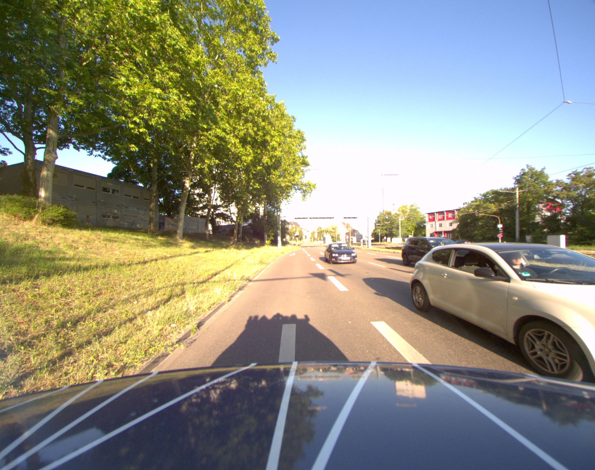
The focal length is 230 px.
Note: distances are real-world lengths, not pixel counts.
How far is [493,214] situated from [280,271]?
57.6 m

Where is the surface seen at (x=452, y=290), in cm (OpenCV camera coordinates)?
(257, 92, 384)

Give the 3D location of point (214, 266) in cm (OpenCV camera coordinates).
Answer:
(-486, 186, 1350)

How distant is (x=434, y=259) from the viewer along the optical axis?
4.77 meters

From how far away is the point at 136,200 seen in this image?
29.1m

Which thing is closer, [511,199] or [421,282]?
[421,282]

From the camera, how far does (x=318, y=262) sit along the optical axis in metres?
18.5

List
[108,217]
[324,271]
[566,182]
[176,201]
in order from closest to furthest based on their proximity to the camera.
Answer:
[324,271], [108,217], [176,201], [566,182]

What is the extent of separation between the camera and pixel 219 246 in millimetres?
25373

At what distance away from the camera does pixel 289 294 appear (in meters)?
7.37

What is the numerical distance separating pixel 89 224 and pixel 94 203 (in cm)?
227

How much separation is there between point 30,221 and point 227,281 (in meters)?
9.26

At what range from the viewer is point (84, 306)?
5.02 metres

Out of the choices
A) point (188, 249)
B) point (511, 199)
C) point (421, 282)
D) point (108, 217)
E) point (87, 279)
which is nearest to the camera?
point (421, 282)

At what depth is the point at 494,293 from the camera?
3098 mm

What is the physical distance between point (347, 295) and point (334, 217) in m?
35.8

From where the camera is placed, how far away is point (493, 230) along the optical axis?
160 ft

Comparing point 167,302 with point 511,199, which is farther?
point 511,199

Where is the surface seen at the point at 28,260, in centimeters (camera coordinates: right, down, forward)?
(-761, 74, 646)

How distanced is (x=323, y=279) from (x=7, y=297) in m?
8.88

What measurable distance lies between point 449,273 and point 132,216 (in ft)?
104

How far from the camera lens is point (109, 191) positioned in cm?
2807

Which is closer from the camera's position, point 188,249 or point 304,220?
point 188,249
